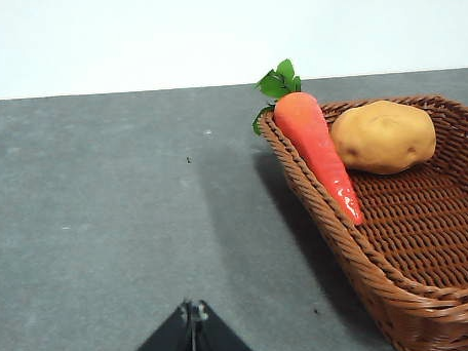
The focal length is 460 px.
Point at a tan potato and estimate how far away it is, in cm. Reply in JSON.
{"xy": [383, 137], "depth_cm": 39.4}
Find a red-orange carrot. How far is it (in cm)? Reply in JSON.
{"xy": [299, 114], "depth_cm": 40.4}
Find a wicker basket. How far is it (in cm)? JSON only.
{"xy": [428, 262], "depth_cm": 31.9}
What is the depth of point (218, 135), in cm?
55.7
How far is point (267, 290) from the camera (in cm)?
31.6
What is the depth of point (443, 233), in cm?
34.6
